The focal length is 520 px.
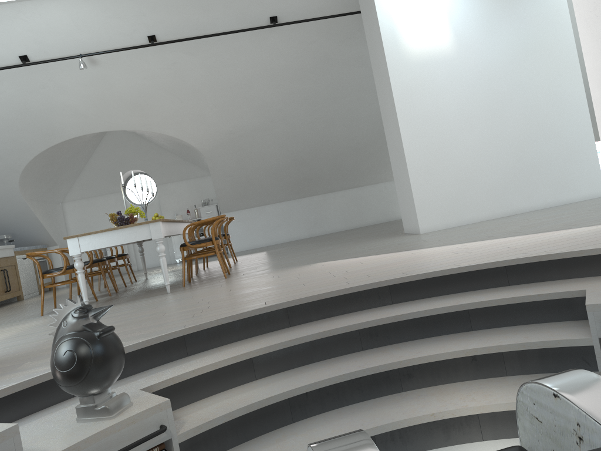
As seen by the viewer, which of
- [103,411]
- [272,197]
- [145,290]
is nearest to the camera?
[103,411]

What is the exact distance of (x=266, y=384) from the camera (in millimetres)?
2929

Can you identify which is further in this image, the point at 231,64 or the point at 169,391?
the point at 231,64

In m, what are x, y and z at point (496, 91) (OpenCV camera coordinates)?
(2.64, -1.59, 6.99)

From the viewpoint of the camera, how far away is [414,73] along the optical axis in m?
6.89

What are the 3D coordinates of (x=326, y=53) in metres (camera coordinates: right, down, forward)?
(0.45, -2.66, 8.87)

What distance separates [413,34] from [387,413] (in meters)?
5.52

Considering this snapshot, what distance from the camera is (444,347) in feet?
9.73

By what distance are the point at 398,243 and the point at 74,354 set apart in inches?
171

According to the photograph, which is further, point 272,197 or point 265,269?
point 272,197

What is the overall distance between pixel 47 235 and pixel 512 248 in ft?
32.4

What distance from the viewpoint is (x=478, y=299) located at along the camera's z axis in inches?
127

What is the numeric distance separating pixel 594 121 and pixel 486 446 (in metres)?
11.6

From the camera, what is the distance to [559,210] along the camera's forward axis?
6.31 meters

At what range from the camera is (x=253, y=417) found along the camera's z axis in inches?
105

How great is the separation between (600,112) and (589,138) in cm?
346

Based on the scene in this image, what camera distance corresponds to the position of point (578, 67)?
23.4 feet

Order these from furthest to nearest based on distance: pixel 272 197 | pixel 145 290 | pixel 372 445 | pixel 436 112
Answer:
pixel 272 197 > pixel 436 112 > pixel 145 290 > pixel 372 445

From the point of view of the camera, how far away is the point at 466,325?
319 centimetres

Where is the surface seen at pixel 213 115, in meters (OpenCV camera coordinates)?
(-1.57, -1.70, 9.38)

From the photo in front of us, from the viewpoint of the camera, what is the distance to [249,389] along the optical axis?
9.56 ft

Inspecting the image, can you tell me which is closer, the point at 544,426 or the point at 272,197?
the point at 544,426

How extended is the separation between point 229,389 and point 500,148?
5386 mm
